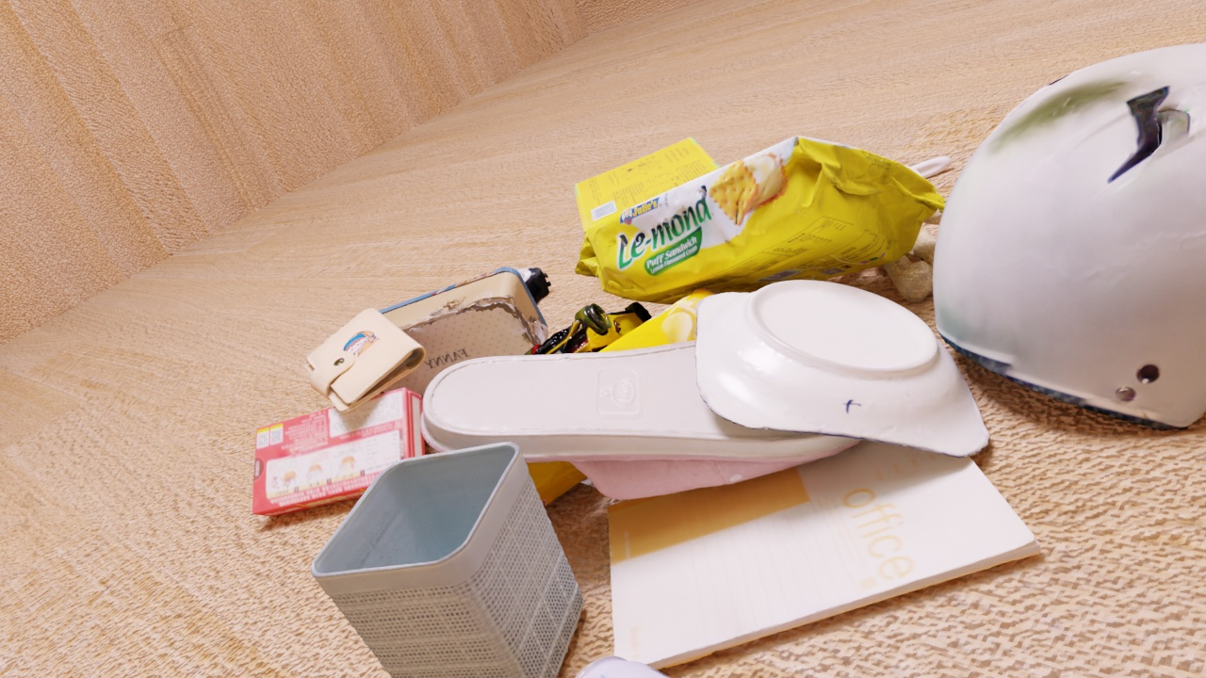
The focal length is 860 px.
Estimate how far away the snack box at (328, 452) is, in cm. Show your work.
Edge pixels: (253, 476), (421, 431)
Real span ≈ 14.2 cm
Span in pixels = √((421 - 253)² + (476 - 431)²) = 174 px
Depth = focal length × real span / span in pixels = 860 × 14.2 / 174 = 70.2 cm
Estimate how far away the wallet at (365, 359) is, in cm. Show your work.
Edge pixels: (320, 394), (402, 330)
Real span ≈ 8.8 cm
Span in pixels = √((402 - 320)² + (394 - 330)²) = 104 px
Depth = focal length × real span / span in pixels = 860 × 8.8 / 104 = 72.8 cm
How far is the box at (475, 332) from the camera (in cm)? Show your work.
Edge pixels: (389, 388), (547, 332)
Real span ≈ 15.6 cm
Span in pixels = √((547 - 389)² + (388 - 332)²) = 168 px
Depth = focal length × real span / span in pixels = 860 × 15.6 / 168 = 79.9 cm
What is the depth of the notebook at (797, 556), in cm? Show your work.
Edge pixels: (611, 621), (1023, 520)
Real span ≈ 23.0 cm
Span in pixels = √((1023 - 611)² + (621 - 520)²) = 424 px
Depth = focal length × real span / span in pixels = 860 × 23.0 / 424 = 46.7 cm
